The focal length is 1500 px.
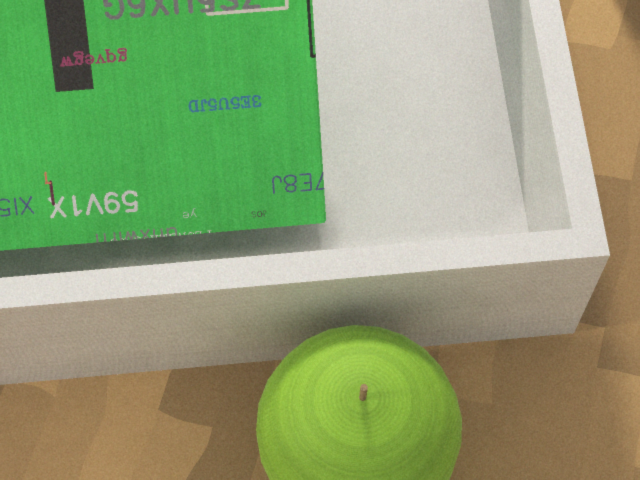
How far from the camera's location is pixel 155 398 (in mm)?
580

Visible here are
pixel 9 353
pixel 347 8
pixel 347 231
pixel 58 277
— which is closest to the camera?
pixel 58 277

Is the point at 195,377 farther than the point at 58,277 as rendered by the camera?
Yes

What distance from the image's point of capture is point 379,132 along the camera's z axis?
24.70 inches

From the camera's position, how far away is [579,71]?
0.645 metres

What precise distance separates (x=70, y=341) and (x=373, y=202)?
0.461ft

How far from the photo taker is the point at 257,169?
55.2 cm

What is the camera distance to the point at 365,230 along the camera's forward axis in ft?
1.996

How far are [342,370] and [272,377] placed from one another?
0.101 ft

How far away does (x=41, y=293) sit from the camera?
517 millimetres

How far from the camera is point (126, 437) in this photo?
57.3cm

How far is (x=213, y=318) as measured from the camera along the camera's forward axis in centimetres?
54.2

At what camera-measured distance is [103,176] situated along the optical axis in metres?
0.548

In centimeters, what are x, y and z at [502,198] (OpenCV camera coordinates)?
(7.5, -1.7, 61.5)

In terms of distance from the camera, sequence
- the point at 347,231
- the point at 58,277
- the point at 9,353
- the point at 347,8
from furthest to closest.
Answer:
the point at 347,8 > the point at 347,231 > the point at 9,353 > the point at 58,277

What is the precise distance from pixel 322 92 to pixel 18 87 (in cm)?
14.8

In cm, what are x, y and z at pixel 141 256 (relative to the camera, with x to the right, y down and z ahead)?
(-7.2, 0.7, 60.2)

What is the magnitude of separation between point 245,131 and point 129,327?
8.2 centimetres

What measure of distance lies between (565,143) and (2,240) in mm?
209

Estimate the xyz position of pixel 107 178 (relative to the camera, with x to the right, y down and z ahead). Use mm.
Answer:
(-78, -22, 548)

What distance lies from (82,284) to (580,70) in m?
0.248

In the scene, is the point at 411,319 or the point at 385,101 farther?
the point at 385,101
